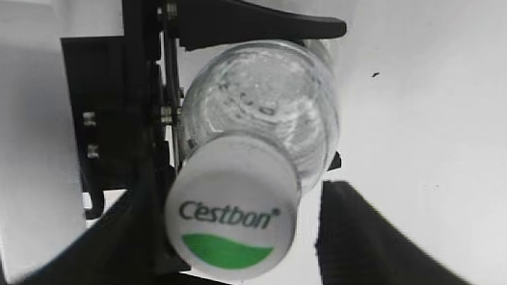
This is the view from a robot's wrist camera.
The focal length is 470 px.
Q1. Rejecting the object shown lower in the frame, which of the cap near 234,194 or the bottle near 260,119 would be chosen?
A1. the bottle

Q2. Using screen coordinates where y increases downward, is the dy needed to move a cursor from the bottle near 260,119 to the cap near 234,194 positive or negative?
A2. positive

